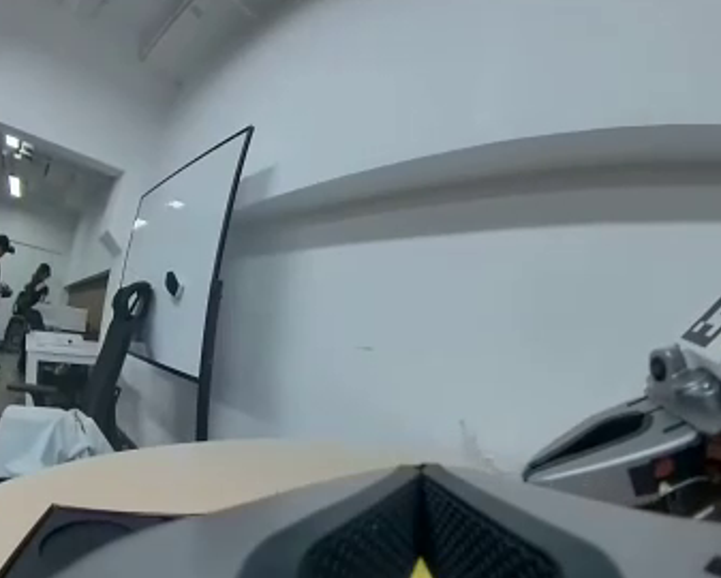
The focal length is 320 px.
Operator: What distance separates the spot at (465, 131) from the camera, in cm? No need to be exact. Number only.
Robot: 73
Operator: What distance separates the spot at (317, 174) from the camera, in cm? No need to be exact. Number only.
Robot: 103
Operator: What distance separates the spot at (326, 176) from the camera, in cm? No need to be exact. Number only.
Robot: 100
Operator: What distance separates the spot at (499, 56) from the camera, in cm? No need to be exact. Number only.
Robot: 72
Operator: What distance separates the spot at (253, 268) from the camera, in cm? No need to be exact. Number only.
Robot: 141
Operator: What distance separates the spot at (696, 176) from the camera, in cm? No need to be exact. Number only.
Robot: 49
